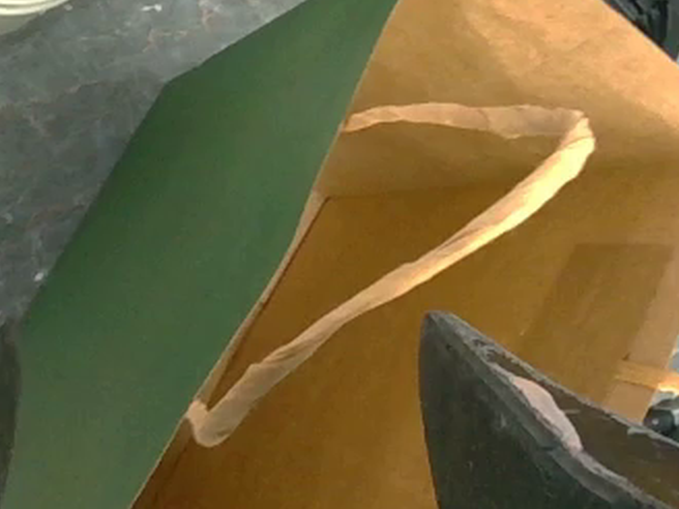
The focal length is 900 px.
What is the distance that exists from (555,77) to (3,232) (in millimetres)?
277

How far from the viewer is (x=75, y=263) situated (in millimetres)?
393

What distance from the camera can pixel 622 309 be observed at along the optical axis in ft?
0.876

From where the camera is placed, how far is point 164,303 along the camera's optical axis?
24.7 centimetres

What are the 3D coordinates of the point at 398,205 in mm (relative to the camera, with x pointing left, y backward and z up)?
(-25, -414, 22)

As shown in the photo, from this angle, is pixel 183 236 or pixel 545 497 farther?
pixel 183 236

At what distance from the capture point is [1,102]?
0.421 m

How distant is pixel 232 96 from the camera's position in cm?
31.5

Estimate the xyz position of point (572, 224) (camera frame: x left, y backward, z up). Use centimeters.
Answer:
(-7.4, -30.1, 1.0)

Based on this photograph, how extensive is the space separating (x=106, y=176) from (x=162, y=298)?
8.34 inches

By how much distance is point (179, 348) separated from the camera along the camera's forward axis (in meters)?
0.217

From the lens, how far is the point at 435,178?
1.272ft

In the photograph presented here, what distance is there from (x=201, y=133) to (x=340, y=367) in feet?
0.341

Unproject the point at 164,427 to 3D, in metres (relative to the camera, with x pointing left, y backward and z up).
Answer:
(0.039, -0.195, -0.038)

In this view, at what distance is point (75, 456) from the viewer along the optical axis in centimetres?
23.4

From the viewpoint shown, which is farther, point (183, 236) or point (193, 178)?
point (193, 178)

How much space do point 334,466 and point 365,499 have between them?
23 mm

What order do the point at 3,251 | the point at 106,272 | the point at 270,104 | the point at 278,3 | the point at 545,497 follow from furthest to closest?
1. the point at 278,3
2. the point at 3,251
3. the point at 106,272
4. the point at 270,104
5. the point at 545,497

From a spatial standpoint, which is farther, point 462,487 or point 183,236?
point 183,236

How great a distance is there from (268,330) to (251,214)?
0.733 feet

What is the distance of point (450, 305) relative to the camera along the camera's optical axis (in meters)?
0.323

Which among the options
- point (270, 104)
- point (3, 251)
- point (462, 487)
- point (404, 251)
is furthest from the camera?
point (3, 251)

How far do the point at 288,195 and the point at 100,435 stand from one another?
0.081 meters
